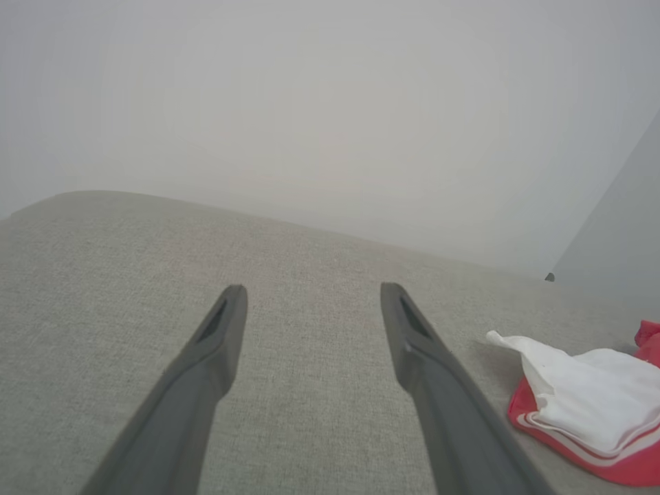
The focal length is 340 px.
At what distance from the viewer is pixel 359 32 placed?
46.9 cm

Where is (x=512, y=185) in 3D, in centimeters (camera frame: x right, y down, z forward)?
(32.0, -11.0, 59.5)

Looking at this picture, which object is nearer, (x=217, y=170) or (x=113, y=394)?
(x=113, y=394)

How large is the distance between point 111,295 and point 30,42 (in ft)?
1.697

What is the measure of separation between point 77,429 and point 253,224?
0.739 ft

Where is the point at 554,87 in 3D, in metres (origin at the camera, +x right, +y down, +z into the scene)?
(0.354, -0.252, 0.522)

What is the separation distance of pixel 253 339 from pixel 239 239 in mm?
124

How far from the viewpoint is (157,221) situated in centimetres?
33.5

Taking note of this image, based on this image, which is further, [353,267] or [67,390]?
[353,267]

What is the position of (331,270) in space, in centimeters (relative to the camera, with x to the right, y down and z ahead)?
(0.1, 2.1, 30.2)

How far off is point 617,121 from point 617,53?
0.347 feet

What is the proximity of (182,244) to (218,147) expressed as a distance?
0.305 m

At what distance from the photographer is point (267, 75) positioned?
0.500 metres

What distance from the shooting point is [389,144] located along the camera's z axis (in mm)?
558

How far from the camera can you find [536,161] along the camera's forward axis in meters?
0.575

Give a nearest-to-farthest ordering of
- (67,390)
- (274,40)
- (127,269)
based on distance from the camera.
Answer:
(67,390), (127,269), (274,40)

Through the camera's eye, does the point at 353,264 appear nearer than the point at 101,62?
Yes

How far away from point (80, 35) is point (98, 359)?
0.526 meters

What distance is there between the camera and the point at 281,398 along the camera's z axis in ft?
0.650

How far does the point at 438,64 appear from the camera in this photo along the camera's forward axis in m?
0.499

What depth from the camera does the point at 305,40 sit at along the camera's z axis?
47.4cm

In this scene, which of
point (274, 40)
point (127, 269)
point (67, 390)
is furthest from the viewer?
point (274, 40)

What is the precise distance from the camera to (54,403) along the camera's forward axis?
0.175 m
